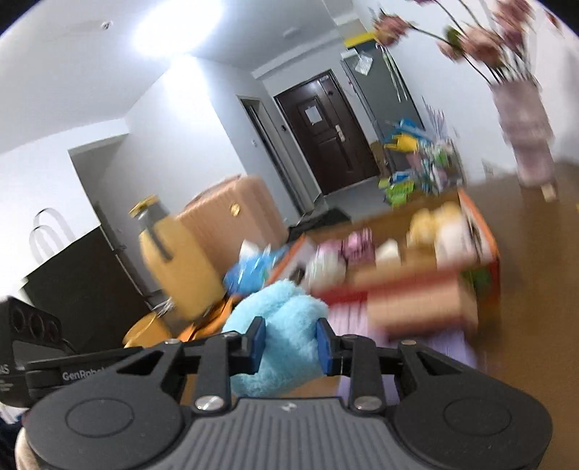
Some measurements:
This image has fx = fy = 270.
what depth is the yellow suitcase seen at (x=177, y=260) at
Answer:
roughly 579 millimetres
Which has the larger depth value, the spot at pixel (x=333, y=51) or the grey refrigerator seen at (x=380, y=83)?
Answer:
the spot at pixel (x=333, y=51)
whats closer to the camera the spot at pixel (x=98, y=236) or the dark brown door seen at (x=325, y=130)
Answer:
the spot at pixel (x=98, y=236)
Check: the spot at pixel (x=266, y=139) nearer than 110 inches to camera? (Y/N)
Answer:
N
